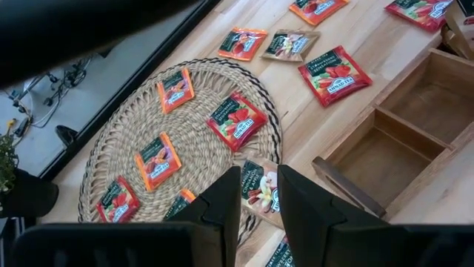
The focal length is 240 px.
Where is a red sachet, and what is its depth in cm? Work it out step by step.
Position in the image: (335, 77)
Endpoints: (311, 88), (356, 64)
Size in pixels = sqrt((356 - 311)^2 + (88 - 64)^2) = 51 px
Real size ≈ 6.3 cm
Depth = focal length * real size / size in pixels = 240 * 6.3 / 51 = 29.6 cm
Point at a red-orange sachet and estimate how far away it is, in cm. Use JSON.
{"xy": [241, 44], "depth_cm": 40.8}
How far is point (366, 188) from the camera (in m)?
0.236
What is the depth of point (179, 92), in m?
0.412
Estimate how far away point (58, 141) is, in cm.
48.6
